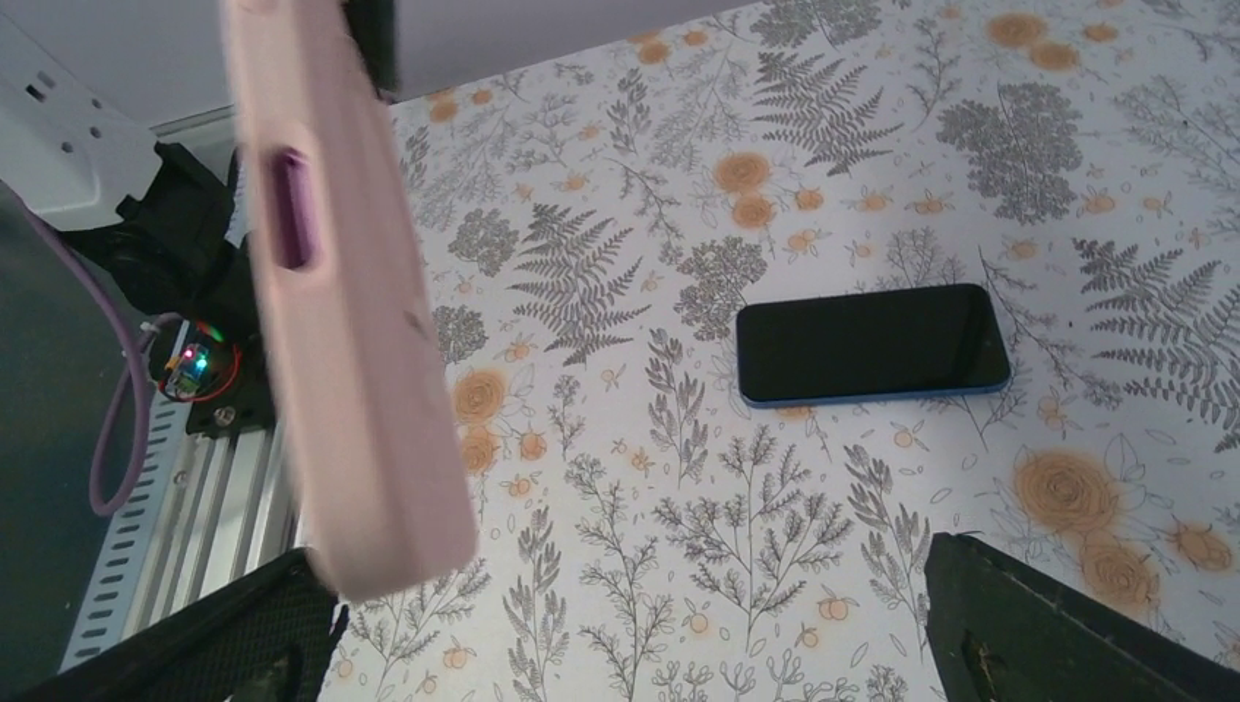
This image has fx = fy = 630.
Input: Between the pink case located at (376, 474) and the dark phone located at (897, 344), how far is it?
Output: 34.5 centimeters
Input: In terms of depth, which comes first from the camera: the pink case located at (376, 474) or the dark phone located at (897, 344)?
Output: the pink case
